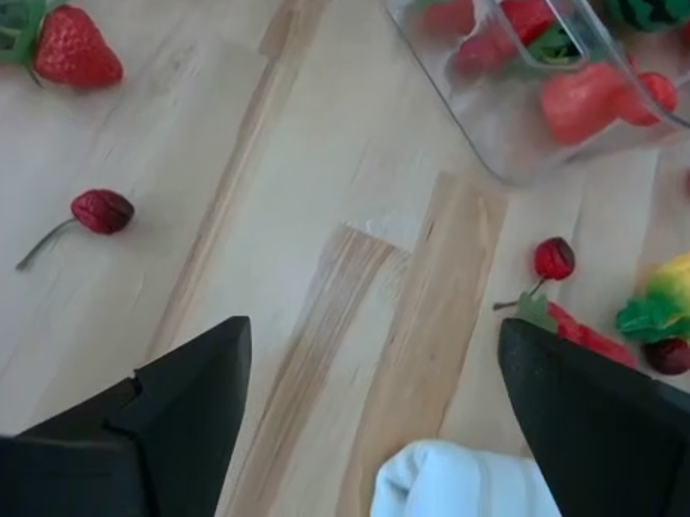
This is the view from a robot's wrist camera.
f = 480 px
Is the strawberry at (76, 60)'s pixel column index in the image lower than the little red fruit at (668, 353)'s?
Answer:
yes
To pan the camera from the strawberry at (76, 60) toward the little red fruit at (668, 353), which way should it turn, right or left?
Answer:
right
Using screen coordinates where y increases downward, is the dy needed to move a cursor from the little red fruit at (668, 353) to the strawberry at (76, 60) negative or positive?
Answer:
negative
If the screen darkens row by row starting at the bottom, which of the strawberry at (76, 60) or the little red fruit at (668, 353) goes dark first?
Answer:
the little red fruit
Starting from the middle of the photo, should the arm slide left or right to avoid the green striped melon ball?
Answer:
left
